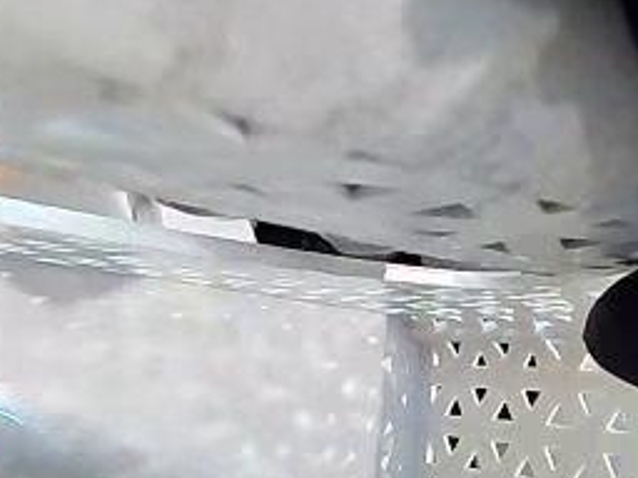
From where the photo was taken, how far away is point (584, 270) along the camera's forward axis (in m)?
0.100

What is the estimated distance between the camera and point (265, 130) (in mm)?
66

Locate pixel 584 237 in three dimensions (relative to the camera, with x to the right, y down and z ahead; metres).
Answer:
(0.031, 0.000, 0.085)

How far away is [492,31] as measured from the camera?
0.059 m

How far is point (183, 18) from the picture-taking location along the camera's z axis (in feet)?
0.187

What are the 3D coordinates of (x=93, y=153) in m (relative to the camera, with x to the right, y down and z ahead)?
(-0.019, -0.007, 0.071)

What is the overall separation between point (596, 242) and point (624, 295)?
0.026m

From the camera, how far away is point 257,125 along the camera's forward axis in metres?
0.066

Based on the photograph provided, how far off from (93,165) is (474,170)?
1.36 inches

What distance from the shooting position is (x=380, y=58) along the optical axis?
6.0 cm

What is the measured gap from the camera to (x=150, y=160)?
0.236 ft

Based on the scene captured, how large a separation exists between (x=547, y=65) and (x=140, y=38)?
0.103ft

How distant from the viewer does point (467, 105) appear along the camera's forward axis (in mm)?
64

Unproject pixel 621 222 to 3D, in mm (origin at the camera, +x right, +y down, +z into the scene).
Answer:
(34, -2, 81)

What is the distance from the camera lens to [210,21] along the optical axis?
57 millimetres

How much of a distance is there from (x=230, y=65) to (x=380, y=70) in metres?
0.011
